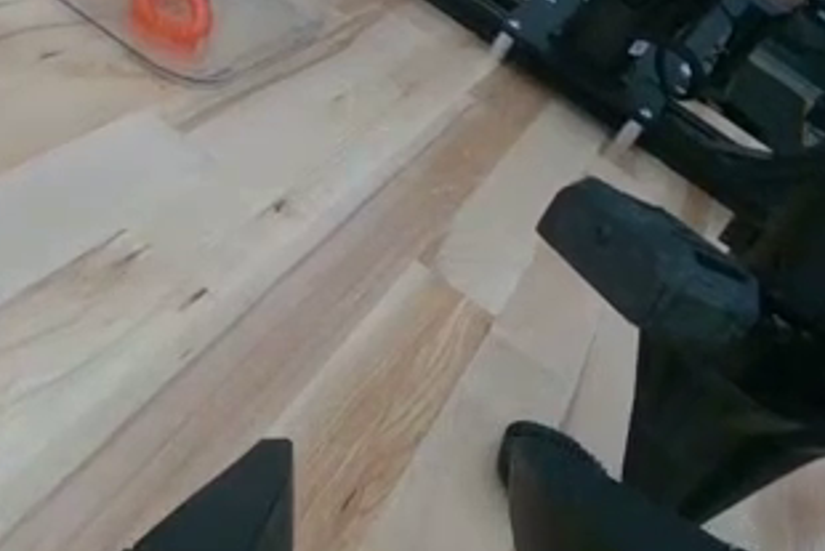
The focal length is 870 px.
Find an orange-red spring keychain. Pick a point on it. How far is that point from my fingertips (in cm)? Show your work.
Where the fingertips would meet: pixel (410, 484), depth ~ 11.0 cm
Orange-red spring keychain: pixel (168, 3), depth ~ 43.9 cm
Ahead = object depth - fingertip depth = 43.9 - 11.0 = 32.9 cm
Right of the fingertips ~ -9.3 cm
Down from the fingertips ~ -18.7 cm
Distance = sqrt(ahead**2 + right**2 + down**2) = sqrt(32.9**2 + (-9.3)**2 + (-18.7)**2) = 39.0 cm
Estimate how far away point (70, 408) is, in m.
0.256
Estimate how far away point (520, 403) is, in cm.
35.2
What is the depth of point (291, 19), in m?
0.509
